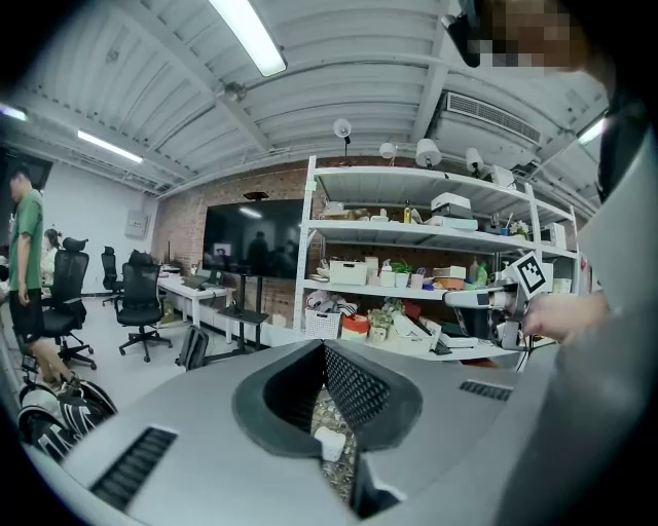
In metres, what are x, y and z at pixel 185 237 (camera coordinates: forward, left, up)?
(2.303, 2.642, 0.473)

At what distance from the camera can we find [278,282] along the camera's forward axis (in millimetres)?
1847

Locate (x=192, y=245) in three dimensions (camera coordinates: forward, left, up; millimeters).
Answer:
(2241, 2365, 318)

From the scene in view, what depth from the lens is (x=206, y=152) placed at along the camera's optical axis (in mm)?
1905

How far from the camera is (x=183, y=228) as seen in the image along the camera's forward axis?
2.335 m

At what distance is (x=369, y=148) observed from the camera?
158.1 centimetres

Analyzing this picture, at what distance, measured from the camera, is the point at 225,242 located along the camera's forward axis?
141.4cm

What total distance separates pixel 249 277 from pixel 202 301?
1092 millimetres

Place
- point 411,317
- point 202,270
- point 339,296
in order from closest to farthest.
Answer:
point 411,317
point 339,296
point 202,270

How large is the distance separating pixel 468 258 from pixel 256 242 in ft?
7.318

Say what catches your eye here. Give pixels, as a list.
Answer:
- container [331, 443]

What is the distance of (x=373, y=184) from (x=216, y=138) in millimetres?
2410

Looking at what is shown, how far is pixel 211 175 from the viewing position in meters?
2.066

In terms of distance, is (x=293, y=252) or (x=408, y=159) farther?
(x=408, y=159)

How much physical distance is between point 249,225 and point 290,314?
3.678 feet

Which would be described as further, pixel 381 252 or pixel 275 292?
pixel 275 292

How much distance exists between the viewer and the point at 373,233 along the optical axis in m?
1.191

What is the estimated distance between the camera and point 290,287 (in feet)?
5.951
